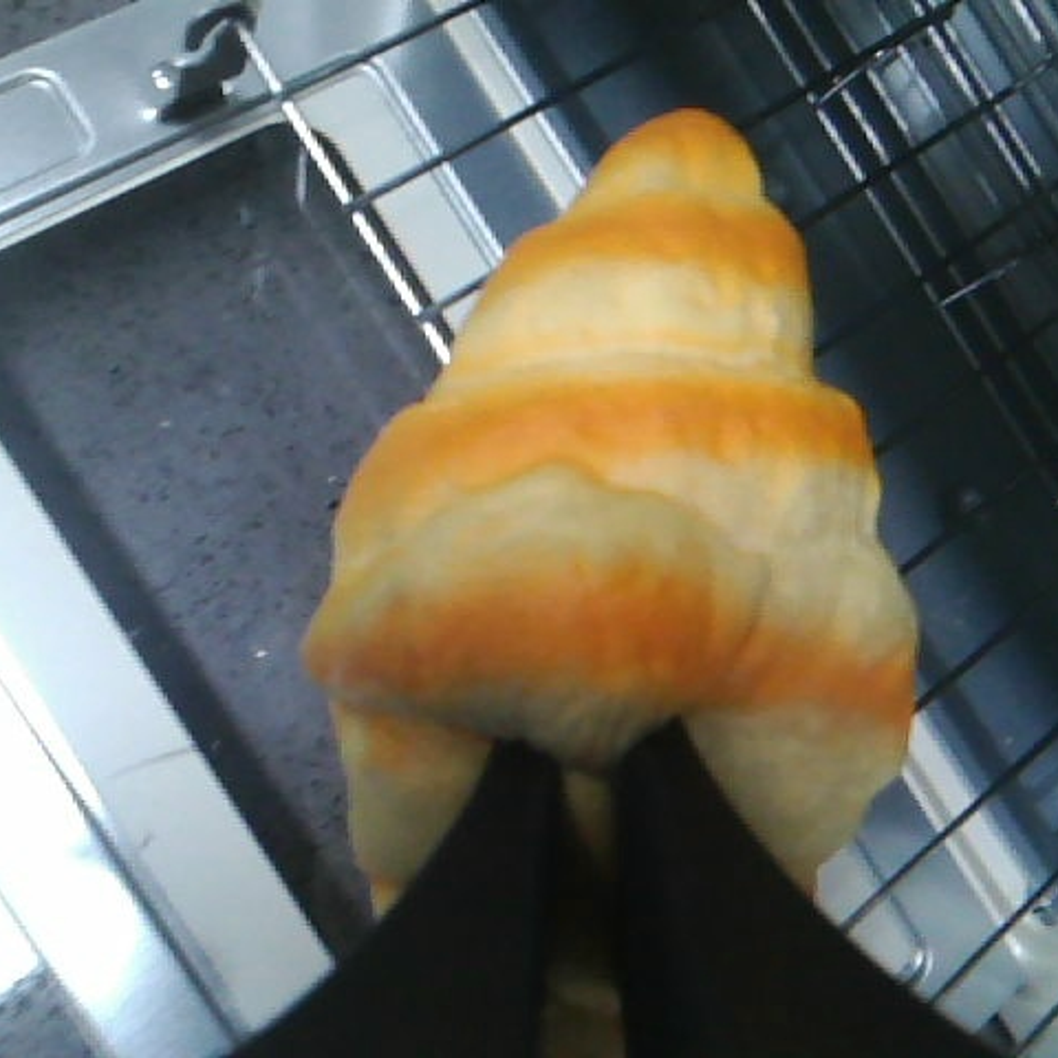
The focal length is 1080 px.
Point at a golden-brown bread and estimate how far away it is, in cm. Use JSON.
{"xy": [609, 538], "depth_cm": 10.7}
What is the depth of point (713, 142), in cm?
14.2
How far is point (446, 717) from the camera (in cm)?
10.7
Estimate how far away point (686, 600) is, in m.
0.107
